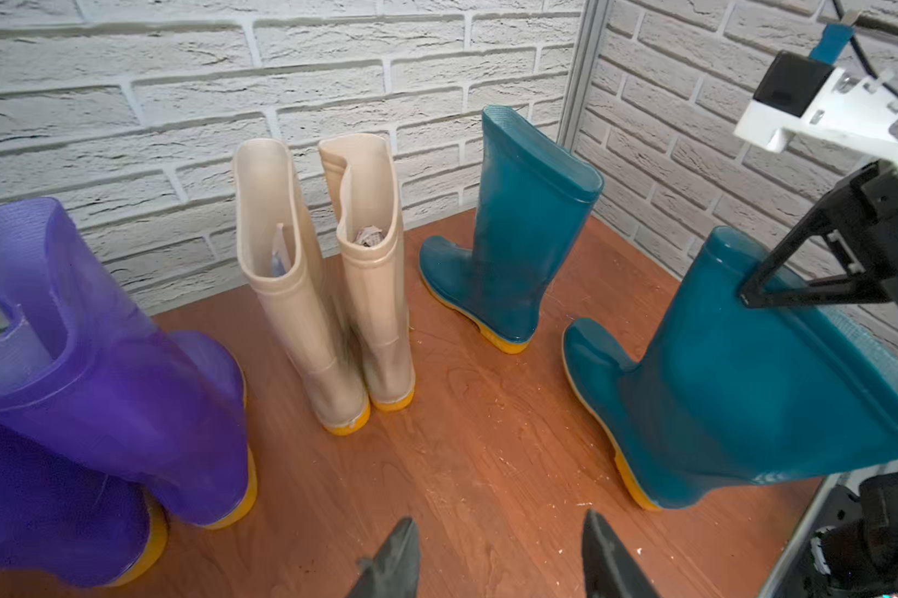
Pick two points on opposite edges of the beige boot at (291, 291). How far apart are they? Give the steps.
Actual size ≈ 28.7 cm
Edges: (244, 143), (336, 433)
Size in pixels = √((336 − 244)² + (433 − 143)²) = 304 px
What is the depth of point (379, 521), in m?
0.389
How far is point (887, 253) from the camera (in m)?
0.207
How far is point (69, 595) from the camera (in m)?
0.323
